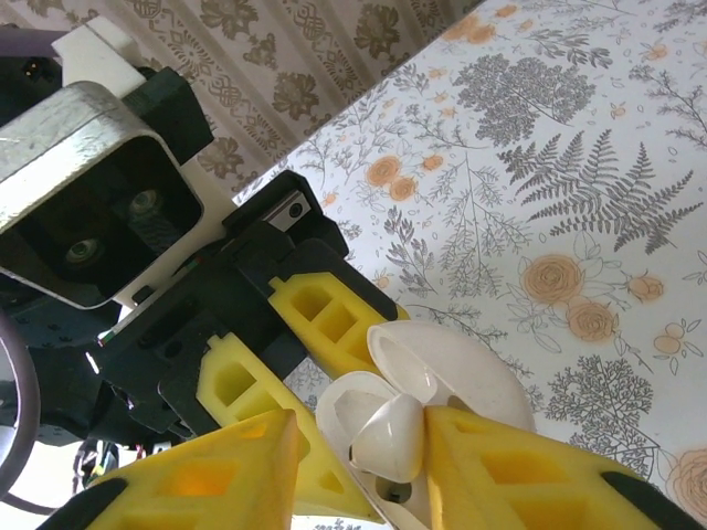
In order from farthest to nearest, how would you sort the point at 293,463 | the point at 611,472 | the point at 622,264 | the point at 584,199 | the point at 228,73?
the point at 228,73 > the point at 584,199 > the point at 622,264 > the point at 293,463 > the point at 611,472

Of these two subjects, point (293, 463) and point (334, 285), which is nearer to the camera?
point (293, 463)

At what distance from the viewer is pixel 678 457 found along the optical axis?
228mm

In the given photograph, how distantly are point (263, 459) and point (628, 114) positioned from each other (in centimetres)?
39.6

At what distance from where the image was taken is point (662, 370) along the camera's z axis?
250 millimetres

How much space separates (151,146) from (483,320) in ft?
0.90

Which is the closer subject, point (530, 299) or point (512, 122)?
point (530, 299)

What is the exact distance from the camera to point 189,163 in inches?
5.15

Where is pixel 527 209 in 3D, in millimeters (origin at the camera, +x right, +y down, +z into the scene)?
(139, -45, 350)

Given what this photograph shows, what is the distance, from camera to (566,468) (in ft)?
0.21

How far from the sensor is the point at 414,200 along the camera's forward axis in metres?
0.42

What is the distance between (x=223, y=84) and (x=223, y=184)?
5.94 inches

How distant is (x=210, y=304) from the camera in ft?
0.46

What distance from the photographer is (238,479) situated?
0.208 ft

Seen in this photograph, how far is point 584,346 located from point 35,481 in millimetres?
590

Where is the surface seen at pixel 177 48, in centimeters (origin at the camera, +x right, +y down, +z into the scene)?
(-21.6, -26.1, 51.5)

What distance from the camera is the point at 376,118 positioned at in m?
0.51

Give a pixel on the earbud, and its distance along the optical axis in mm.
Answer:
[388,436], 82 mm
